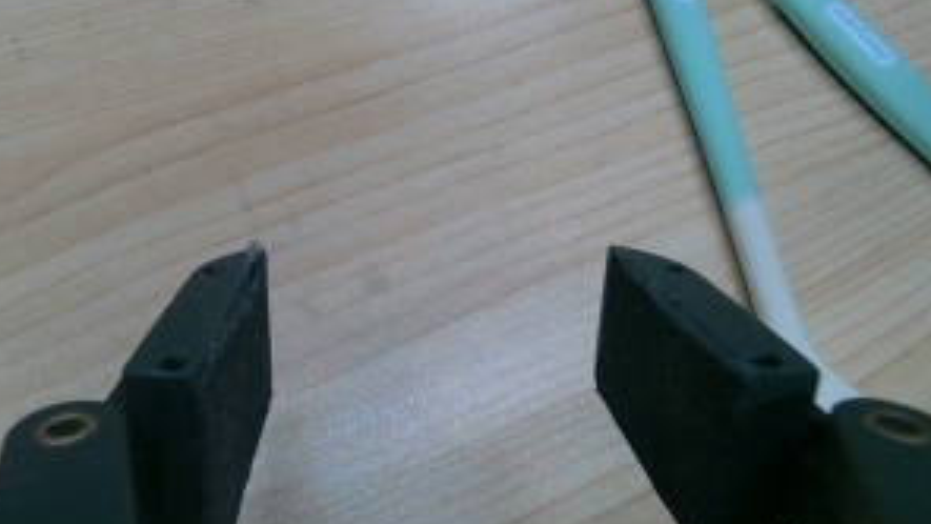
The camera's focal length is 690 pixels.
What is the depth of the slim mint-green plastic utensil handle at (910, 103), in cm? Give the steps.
Actual size ≈ 1.5 cm
Opposite edges: (889, 125), (929, 85)
Size in pixels = √((929 - 889)² + (125 - 85)²) = 57 px
Distance from the camera = focal length × actual size / size in pixels = 690 × 1.5 / 57 = 18.2 cm
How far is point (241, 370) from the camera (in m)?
0.085
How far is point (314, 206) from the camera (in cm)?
16.2
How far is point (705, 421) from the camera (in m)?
0.076
